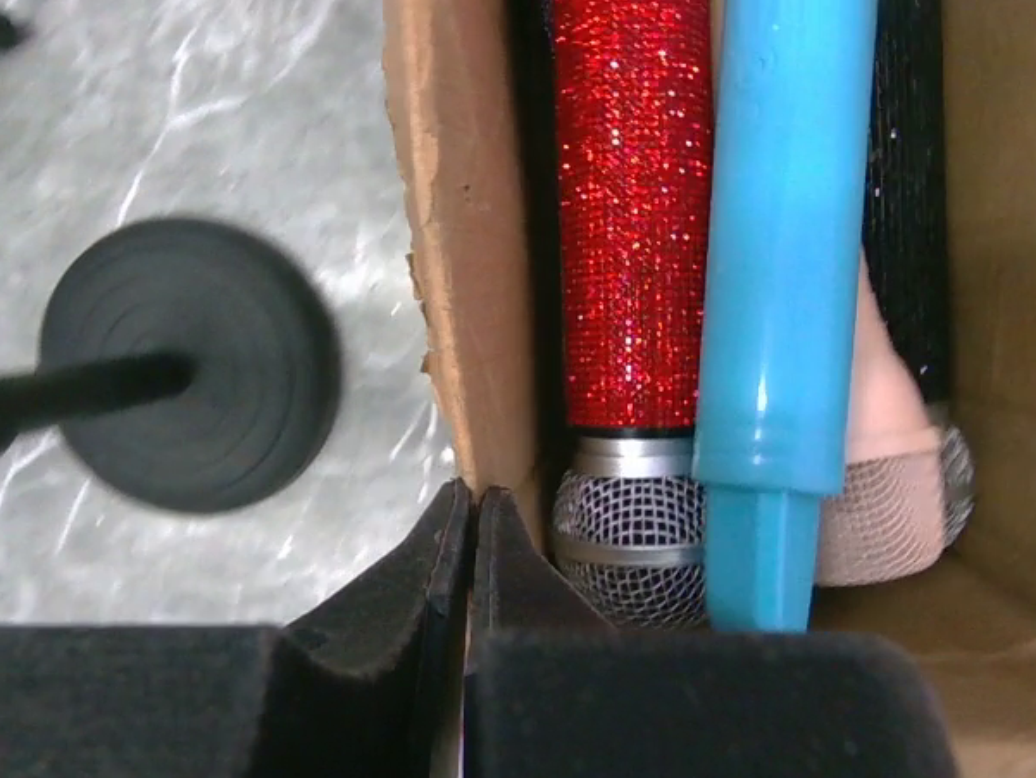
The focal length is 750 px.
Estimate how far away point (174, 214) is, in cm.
27.0
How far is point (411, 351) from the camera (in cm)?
27.1
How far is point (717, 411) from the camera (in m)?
0.158
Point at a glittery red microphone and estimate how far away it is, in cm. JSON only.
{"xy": [631, 40], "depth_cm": 17.0}
